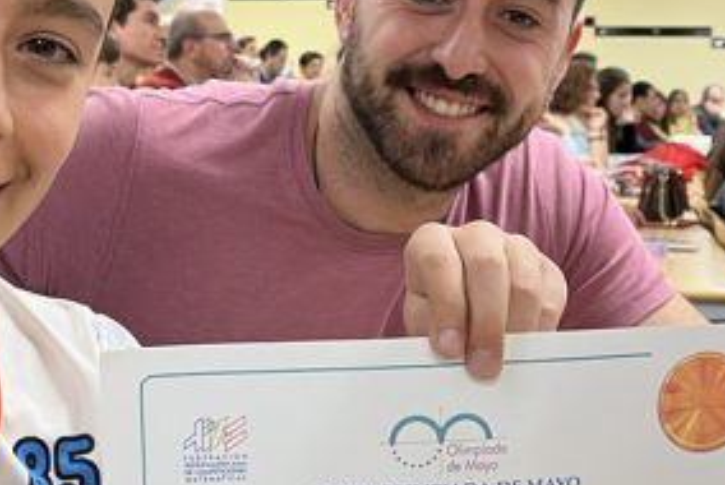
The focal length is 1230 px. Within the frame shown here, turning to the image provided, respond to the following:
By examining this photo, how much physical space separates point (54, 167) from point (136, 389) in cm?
25

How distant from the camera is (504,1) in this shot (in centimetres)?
163

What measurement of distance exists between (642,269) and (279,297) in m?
0.59

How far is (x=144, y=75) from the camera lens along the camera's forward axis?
21.8ft

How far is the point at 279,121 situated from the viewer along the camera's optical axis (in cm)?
174

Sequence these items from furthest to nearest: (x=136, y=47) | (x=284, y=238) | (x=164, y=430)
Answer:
(x=136, y=47) > (x=284, y=238) > (x=164, y=430)

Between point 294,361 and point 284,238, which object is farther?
point 284,238

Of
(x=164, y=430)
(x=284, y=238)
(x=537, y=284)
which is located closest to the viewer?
(x=164, y=430)

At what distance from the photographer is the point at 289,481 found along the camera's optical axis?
2.54ft

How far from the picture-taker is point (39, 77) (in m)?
0.88

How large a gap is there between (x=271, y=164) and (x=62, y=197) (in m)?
0.29

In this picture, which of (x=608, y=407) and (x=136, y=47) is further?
(x=136, y=47)

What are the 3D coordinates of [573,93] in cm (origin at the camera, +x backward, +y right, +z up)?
(-733, 120, 86)

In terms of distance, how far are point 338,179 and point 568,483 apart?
3.02 ft

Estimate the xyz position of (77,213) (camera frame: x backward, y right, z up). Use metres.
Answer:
(-1.58, -0.37, 0.04)

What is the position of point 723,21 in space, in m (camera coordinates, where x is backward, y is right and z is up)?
(-18.57, 5.14, 3.16)

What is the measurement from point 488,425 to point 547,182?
1.13m

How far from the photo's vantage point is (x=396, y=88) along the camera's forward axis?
165 centimetres

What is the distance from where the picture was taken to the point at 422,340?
802 mm

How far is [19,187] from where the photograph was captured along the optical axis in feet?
2.98

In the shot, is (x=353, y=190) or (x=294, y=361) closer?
(x=294, y=361)

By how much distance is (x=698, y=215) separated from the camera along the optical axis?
5550 mm

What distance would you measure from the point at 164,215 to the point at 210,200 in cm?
6
